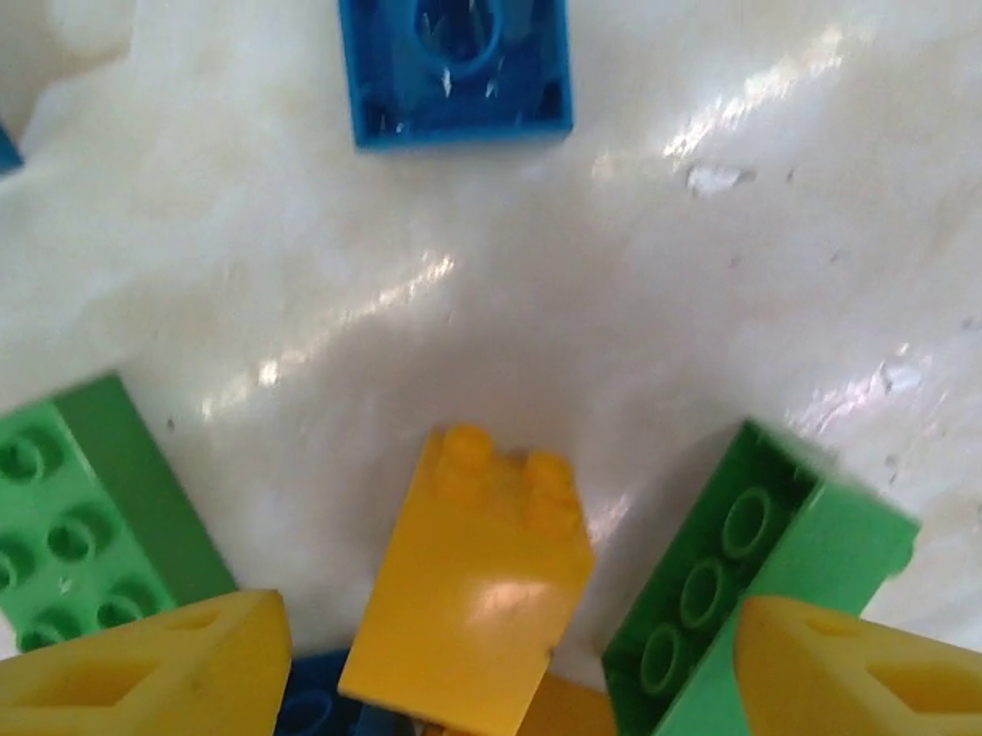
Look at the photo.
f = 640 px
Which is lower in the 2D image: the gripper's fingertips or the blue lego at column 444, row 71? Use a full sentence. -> The gripper's fingertips are lower in the 2D image.
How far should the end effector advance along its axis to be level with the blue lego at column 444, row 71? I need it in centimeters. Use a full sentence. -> Projected onto the approach axis, the distance from the fingertips to the blue lego at column 444, row 71 comes to 3.3 centimeters.
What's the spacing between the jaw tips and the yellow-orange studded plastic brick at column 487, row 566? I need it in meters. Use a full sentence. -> Measured at the fingertips, my distance to the yellow-orange studded plastic brick at column 487, row 566 is 0.010 meters.
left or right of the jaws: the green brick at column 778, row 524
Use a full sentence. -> For alignment with the green brick at column 778, row 524, the direction of travel is right.
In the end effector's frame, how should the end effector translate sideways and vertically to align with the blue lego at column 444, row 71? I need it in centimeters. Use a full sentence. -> To center the blue lego at column 444, row 71 on the tool axis, the gripper moves 1.0 centimeters left and 7.4 centimeters up.
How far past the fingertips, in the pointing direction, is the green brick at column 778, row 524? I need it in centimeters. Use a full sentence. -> Only counting the approach direction, the green brick at column 778, row 524 is forward of the fingertip plane by 1.8 centimeters.
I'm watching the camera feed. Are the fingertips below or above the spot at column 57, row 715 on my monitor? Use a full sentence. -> In the image, the fingertips are above the spot at column 57, row 715.
